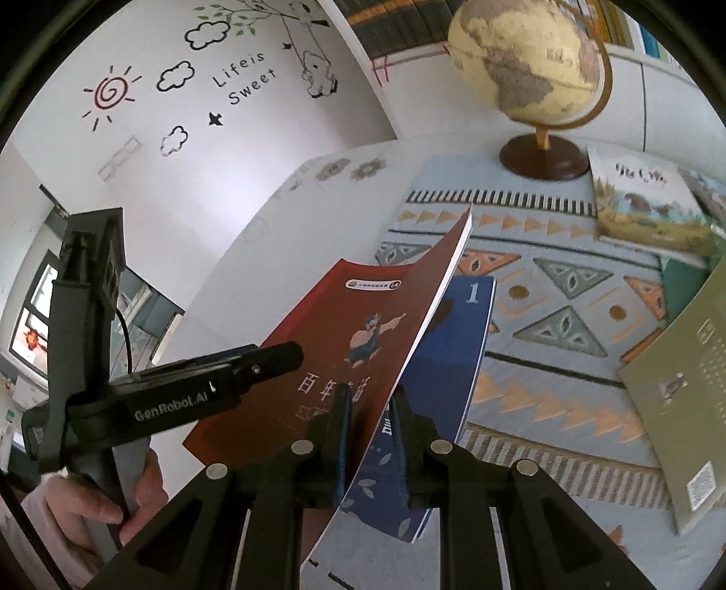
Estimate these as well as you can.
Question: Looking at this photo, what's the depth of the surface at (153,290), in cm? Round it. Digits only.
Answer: 114

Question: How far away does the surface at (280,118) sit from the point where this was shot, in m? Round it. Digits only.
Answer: 1.34

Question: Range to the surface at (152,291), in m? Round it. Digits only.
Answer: 1.14

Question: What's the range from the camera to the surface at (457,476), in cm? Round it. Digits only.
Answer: 6

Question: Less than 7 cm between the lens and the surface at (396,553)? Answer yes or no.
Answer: no

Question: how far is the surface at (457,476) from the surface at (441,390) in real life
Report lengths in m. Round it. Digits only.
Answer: 0.15

